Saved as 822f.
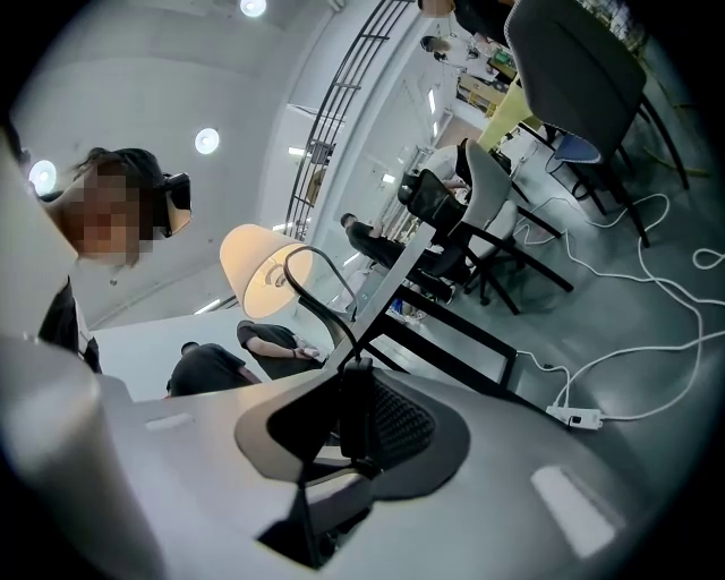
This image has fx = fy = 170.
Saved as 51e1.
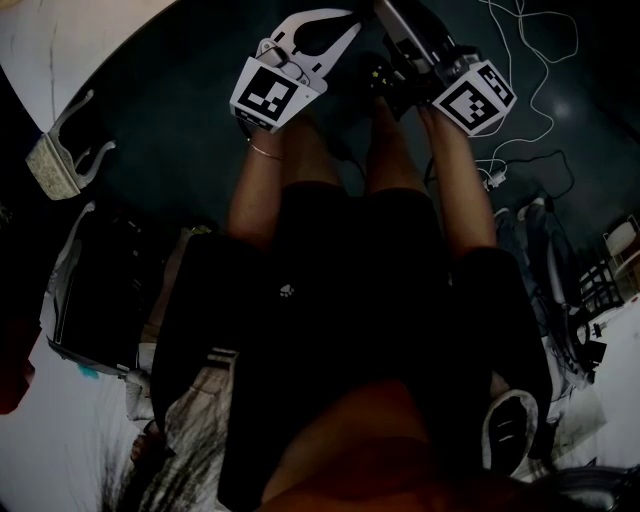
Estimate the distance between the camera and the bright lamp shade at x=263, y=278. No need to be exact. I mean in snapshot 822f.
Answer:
0.4 m
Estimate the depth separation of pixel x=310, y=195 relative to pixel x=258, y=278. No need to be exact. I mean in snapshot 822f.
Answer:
3.3 m
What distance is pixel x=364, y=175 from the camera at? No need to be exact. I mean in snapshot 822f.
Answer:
3.3 m
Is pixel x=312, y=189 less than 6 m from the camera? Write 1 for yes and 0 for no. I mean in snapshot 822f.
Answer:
1
